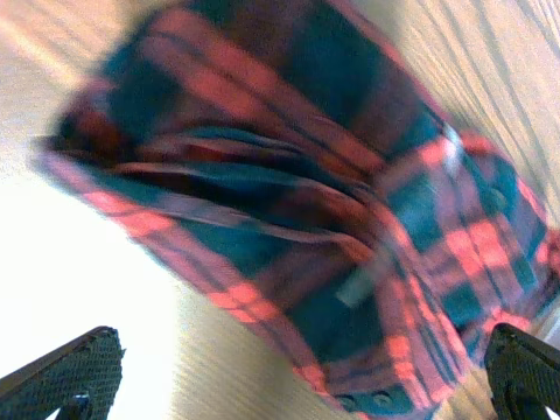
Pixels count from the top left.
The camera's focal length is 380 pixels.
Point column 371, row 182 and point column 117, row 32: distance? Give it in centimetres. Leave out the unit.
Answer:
15.6
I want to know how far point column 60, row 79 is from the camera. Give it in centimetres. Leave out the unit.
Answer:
19.1
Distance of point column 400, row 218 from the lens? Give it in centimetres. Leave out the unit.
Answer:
22.0
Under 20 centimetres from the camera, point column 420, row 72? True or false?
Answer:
false
